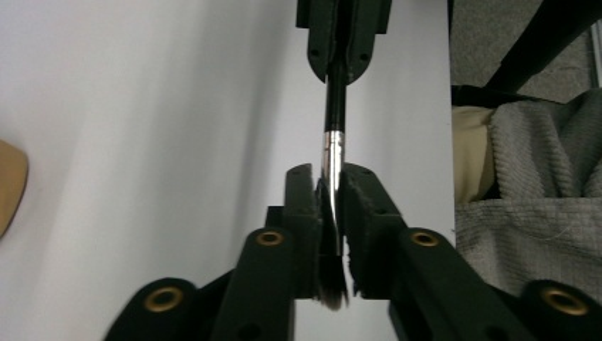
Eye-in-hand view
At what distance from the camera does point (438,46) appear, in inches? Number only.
10.1

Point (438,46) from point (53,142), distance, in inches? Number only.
12.2

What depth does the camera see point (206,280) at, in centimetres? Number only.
20.9

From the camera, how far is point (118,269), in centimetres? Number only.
20.9

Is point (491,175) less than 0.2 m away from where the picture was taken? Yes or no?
no

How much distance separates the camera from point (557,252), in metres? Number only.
0.267

